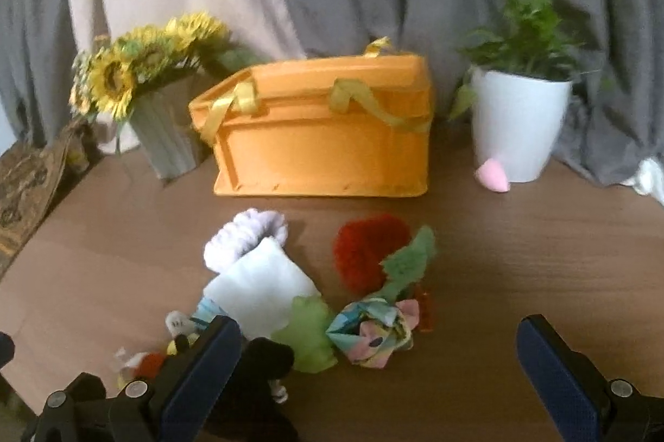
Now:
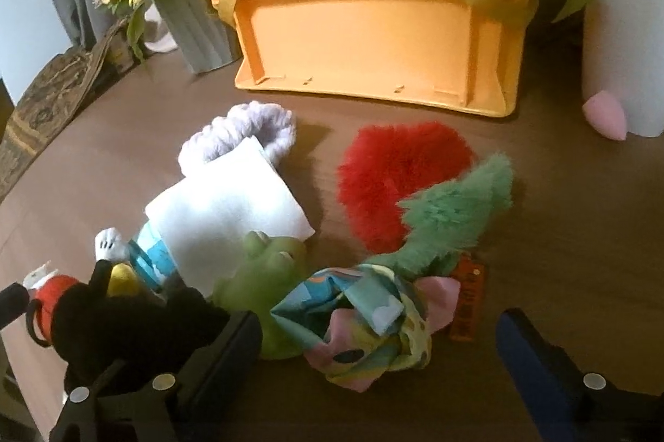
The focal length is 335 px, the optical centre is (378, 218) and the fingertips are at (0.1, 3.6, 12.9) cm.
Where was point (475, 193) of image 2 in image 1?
[417, 250]
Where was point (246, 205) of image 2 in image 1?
[275, 282]
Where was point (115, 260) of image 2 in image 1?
[189, 332]
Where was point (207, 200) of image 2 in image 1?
[249, 282]
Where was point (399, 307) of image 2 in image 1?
[395, 312]
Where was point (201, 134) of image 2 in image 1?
[221, 237]
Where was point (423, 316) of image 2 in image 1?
[405, 316]
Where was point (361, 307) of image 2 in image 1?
[377, 315]
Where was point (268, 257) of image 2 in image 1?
[312, 306]
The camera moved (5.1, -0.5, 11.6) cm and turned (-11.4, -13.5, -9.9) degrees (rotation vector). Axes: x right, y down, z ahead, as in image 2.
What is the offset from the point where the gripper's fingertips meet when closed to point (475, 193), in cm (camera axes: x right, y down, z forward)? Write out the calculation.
Same point in image 1: (417, 250)
Lens distortion: too large to triangulate
Depth ≈ 13.1 cm
Right of the camera = (x - centre x) * depth / focal length = (475 - 378) * 13.1 / 335 = 3.8 cm
Down from the camera = (y - centre y) * depth / focal length = (193 - 218) * 13.1 / 335 = -1.0 cm
From the fingertips = (right, down, depth) - fingertips = (3.8, -1.0, 13.1) - (0.1, 3.6, 12.9) = (3.7, -4.6, 0.2) cm
Between the fingers? no
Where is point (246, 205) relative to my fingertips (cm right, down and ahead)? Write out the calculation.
Same point in image 1: (275, 282)
Lens distortion: small
Corrected for the turn = (275, 282) rotated by (11.4, 13.5, 9.9) degrees = (354, 202)
Disparity in x = 354 - 246 = 108 px
Pixels from centre = 354 - 378 = -24 px
Depth = (focal length * move right - pixels from centre * move ahead) / disparity = (335 * 5.1 - (-24) * 11.6) / 108 = (1708.5 - (-278.4)) / 108 = 1986.9 / 108 = 18.4 cm
Right of the camera ≈ -7.7 cm
Down from the camera ≈ -0.8 cm
From the fingertips = (right, down, depth) - fingertips = (-7.7, -0.8, 18.4) - (0.1, 3.6, 12.9) = (-7.8, -4.4, 5.5) cm
Between the fingers? no
